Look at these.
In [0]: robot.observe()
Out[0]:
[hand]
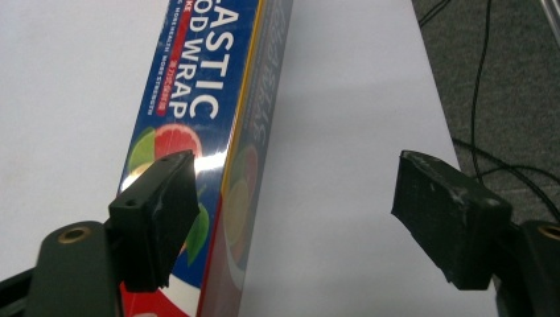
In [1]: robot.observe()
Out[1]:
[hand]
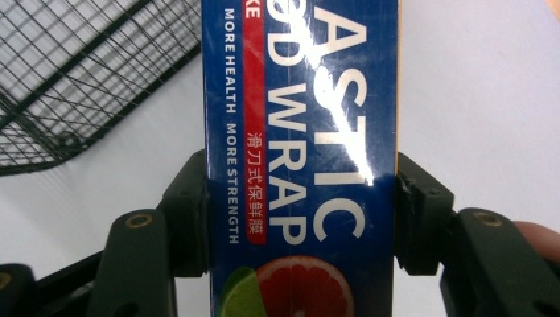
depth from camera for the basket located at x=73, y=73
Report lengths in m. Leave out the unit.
0.218
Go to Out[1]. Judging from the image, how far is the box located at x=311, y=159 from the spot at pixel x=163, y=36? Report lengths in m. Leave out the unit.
0.212
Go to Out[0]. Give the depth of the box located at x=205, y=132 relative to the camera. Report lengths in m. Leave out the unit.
0.128
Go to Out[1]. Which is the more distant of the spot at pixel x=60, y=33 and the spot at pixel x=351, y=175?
spot at pixel x=60, y=33
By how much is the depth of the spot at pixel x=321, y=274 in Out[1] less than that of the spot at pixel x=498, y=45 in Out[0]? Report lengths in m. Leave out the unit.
0.739
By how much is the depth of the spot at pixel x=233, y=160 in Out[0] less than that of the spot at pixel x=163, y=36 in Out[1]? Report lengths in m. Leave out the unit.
0.101
